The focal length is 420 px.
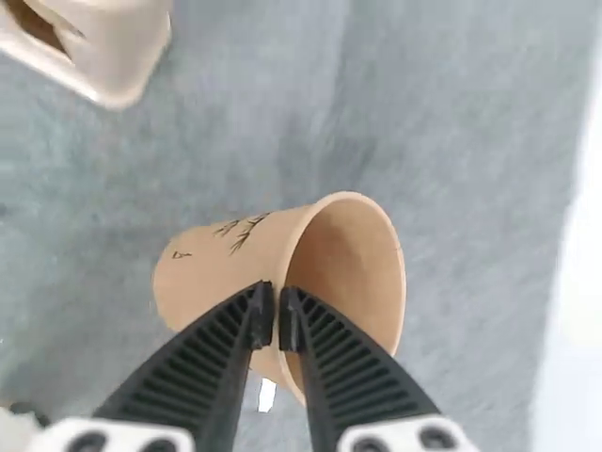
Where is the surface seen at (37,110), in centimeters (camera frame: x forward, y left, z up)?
(24.9, 16.0, 6.8)

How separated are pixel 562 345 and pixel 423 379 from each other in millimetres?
184

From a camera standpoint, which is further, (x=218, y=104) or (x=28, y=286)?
(x=218, y=104)

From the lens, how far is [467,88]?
1.237ft

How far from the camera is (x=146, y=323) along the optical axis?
284 millimetres

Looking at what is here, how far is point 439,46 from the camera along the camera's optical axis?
0.361 m

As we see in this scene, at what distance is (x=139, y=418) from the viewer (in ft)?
0.257

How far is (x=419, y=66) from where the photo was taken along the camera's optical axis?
354 mm

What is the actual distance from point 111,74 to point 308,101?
0.140 meters

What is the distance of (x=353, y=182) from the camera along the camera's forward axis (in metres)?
0.338

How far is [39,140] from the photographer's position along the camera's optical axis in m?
0.251

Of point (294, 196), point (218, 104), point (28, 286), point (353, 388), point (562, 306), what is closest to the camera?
point (353, 388)

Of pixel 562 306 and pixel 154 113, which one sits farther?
pixel 562 306

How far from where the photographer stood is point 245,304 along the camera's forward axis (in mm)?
121

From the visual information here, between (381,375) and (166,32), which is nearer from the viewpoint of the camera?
(381,375)

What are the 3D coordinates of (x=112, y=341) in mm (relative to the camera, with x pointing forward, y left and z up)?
(276, 128, -74)

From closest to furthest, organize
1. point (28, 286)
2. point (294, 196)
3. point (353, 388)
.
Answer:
point (353, 388) → point (28, 286) → point (294, 196)

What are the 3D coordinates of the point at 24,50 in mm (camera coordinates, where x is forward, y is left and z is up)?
(233, 157, 97)

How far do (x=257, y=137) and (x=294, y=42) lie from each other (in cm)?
7.5

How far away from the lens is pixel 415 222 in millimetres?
365

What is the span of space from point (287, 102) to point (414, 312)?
207 millimetres

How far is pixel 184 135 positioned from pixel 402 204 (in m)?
0.183

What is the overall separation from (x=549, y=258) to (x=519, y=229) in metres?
0.055
